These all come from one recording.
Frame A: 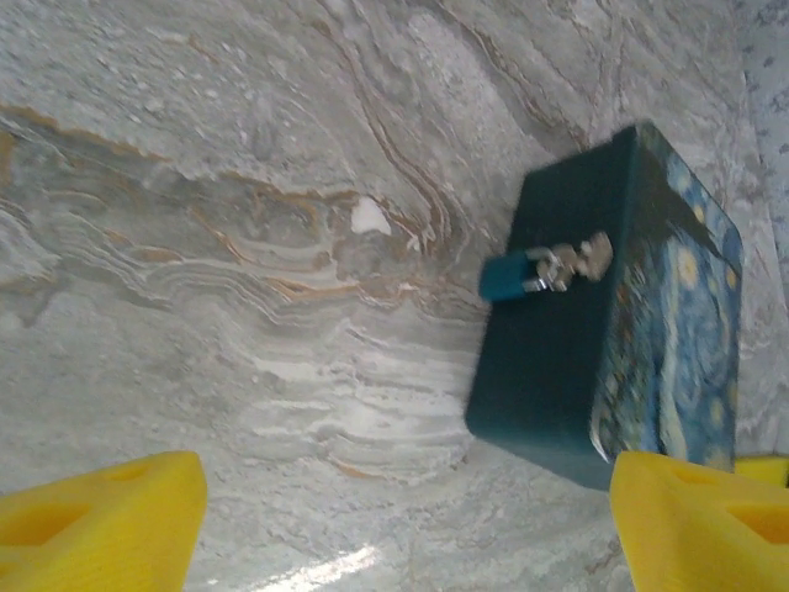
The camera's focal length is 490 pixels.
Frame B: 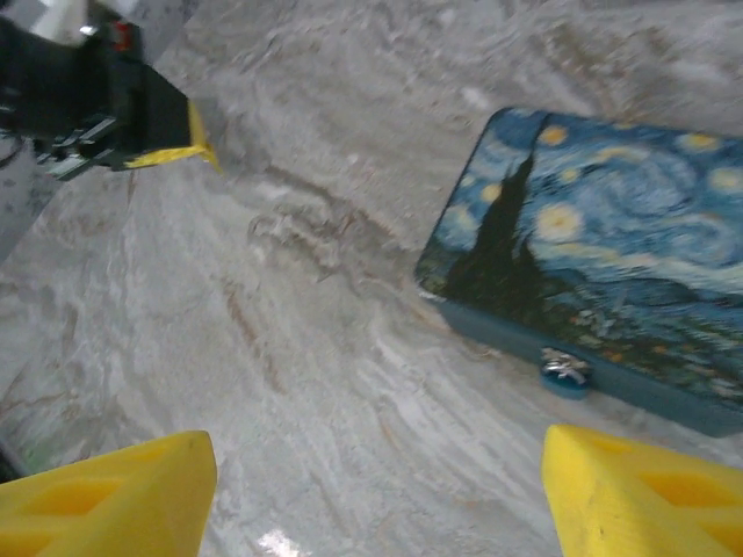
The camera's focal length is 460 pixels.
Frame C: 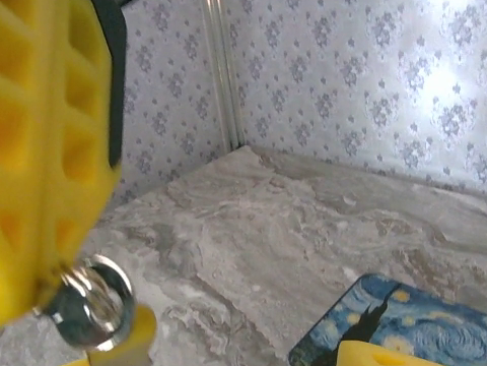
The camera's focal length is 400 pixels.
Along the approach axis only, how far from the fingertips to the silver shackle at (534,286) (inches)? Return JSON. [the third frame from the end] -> {"value_in": 5.7}
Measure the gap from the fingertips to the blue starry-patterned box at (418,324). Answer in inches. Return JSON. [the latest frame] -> {"value_in": 9.9}
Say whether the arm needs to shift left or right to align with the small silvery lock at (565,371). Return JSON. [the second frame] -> {"value": "right"}
